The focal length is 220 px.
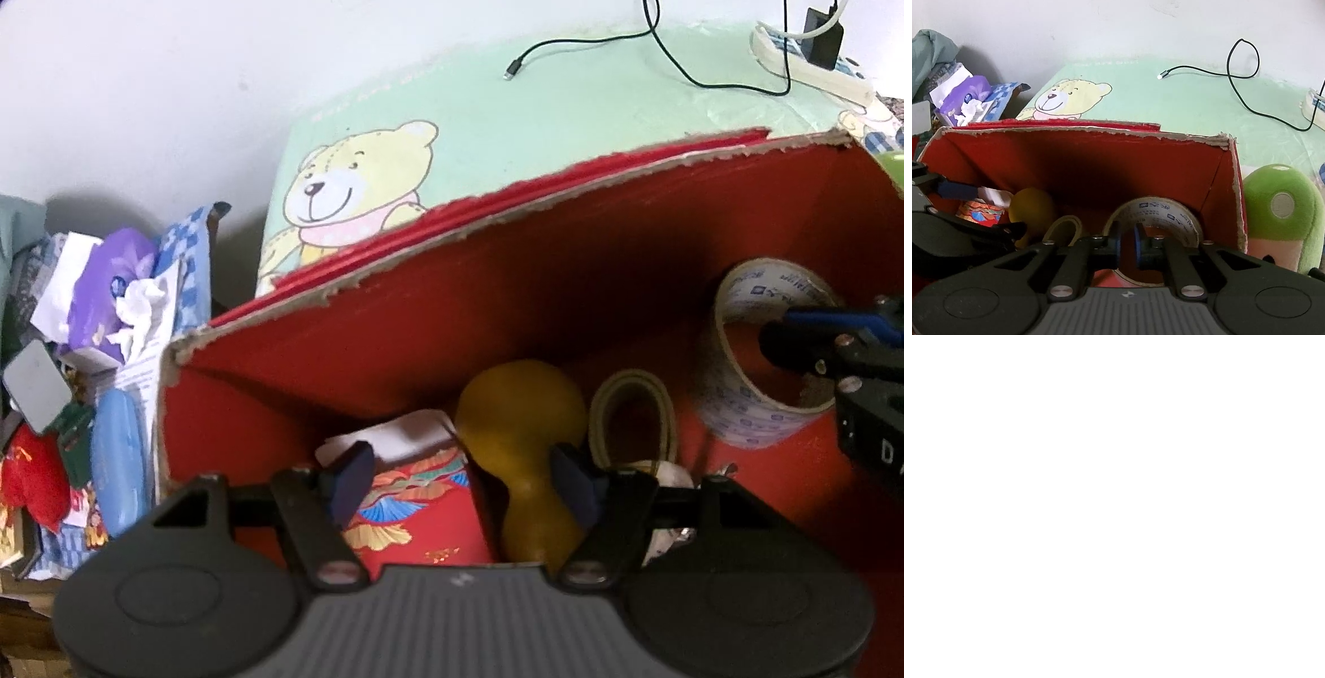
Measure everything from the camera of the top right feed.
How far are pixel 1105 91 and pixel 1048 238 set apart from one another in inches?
12.60

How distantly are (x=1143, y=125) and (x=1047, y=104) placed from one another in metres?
0.335

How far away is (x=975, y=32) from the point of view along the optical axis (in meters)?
0.518

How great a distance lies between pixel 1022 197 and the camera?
0.222m

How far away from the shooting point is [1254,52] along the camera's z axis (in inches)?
15.47

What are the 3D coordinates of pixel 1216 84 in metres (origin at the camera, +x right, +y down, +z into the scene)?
(0.205, -0.179, 0.418)

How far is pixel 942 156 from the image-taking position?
0.673 ft

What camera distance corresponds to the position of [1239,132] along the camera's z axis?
32.4 cm

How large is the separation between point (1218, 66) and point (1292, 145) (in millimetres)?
269

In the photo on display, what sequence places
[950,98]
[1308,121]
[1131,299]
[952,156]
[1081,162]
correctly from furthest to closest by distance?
[950,98] > [1308,121] > [952,156] > [1081,162] > [1131,299]

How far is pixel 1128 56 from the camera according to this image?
509 mm

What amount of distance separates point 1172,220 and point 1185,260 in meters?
0.142

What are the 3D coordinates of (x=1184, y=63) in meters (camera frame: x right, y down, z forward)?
(0.157, -0.252, 0.481)

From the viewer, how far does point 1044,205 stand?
221mm

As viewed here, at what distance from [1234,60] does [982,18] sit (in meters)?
0.725

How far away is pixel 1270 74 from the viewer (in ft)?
1.367

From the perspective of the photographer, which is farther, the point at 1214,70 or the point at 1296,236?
the point at 1214,70

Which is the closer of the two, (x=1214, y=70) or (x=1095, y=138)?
(x=1095, y=138)

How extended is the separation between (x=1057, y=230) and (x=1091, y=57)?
478 millimetres

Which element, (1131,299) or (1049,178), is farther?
(1049,178)

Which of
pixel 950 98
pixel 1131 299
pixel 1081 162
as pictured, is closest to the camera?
pixel 1131 299

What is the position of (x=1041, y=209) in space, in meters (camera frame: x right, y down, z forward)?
(-0.079, 0.043, 0.217)

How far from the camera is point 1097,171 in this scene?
19.9 cm
